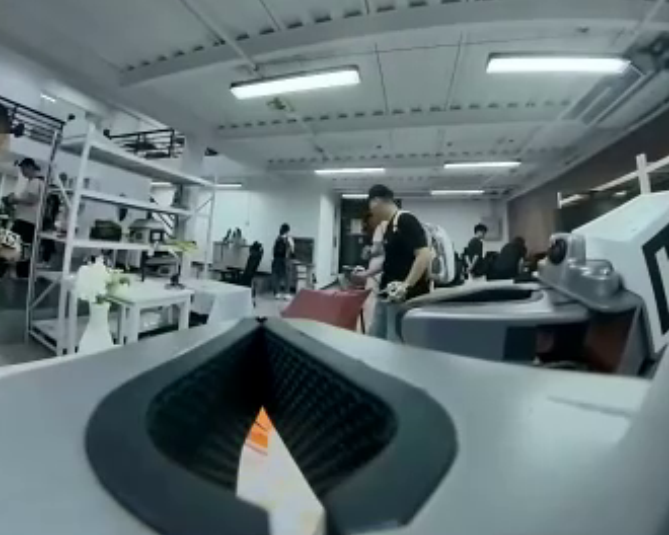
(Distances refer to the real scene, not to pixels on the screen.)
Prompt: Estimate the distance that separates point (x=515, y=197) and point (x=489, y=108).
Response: 188 centimeters

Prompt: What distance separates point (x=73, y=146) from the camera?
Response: 191 centimeters

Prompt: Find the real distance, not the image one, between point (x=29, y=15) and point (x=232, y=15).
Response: 194 centimeters

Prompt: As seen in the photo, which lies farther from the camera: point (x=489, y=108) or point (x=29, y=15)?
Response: point (x=489, y=108)

